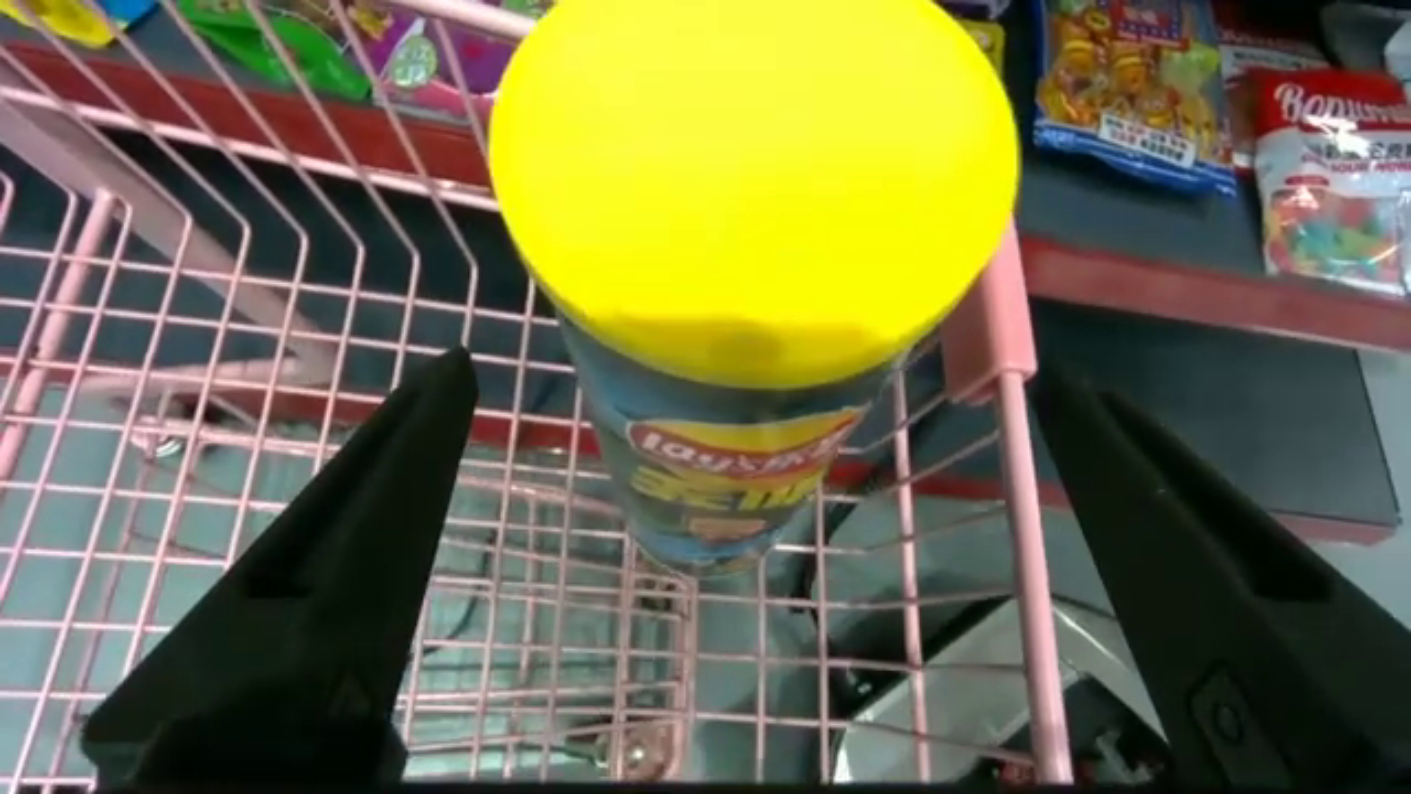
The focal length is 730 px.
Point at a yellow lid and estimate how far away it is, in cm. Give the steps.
Location: (757, 146)
Opposite edges: (499, 194), (1013, 194)
Apparent size = 1013 - 499 = 514 px
Actual size: about 6.6 cm
Depth = focal length * actual size / apparent size = 730 * 6.6 / 514 = 9.4 cm
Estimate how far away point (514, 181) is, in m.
0.092
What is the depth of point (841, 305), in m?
0.088
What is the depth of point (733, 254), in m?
0.089
